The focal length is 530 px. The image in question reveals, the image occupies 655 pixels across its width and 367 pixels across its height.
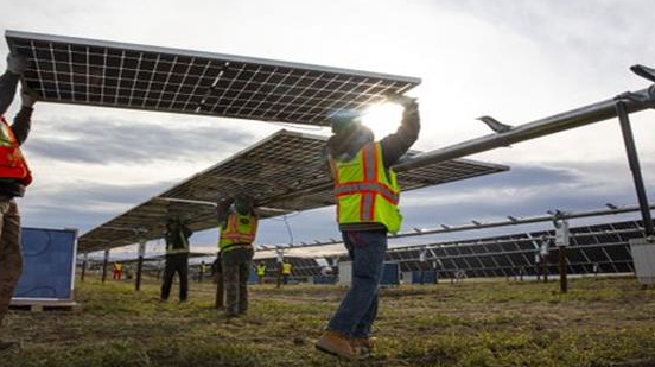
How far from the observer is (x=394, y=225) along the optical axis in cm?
473

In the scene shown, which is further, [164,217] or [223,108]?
[164,217]

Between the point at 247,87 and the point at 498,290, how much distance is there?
511 inches

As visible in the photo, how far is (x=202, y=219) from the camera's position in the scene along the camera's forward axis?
1992 centimetres

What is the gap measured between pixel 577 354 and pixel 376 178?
199 cm

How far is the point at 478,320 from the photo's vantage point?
7.85 meters

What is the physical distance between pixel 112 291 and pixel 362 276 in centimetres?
1570

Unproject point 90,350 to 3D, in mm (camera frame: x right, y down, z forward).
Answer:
(-1915, 1354, 4140)

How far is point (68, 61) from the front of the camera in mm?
6082

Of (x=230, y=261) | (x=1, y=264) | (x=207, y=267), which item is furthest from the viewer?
(x=207, y=267)

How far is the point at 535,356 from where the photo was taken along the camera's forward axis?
415 cm

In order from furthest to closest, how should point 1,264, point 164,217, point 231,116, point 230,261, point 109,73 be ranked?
point 164,217
point 230,261
point 231,116
point 109,73
point 1,264

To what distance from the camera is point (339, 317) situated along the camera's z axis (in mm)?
4316

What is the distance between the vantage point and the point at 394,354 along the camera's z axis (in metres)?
4.61

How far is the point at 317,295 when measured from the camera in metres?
21.0

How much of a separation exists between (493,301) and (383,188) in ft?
31.0

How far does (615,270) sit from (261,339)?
22.4 metres

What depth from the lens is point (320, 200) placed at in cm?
1336

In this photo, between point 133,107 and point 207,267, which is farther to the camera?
point 207,267

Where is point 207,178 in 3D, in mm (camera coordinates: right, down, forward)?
(-2742, -109, 11753)

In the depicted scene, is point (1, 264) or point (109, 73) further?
point (109, 73)

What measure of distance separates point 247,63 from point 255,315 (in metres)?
4.73

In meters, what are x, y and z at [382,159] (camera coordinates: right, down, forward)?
(0.47, -0.21, 4.64)
